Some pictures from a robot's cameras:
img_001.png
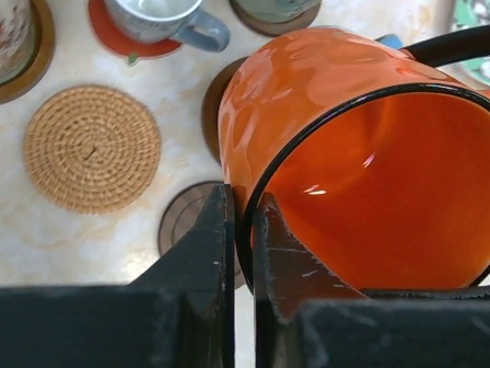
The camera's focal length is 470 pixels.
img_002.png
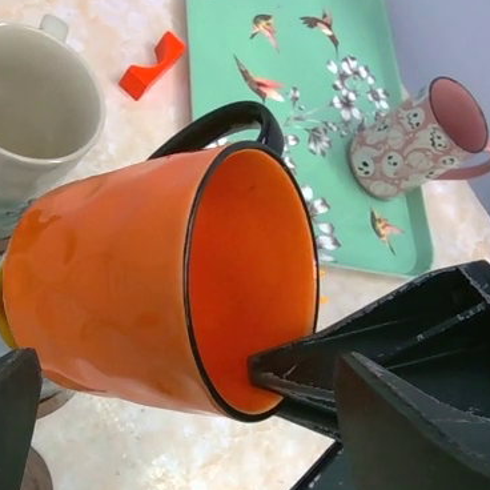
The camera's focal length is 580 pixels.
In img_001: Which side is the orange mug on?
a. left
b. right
b
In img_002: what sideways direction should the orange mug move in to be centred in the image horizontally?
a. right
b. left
a
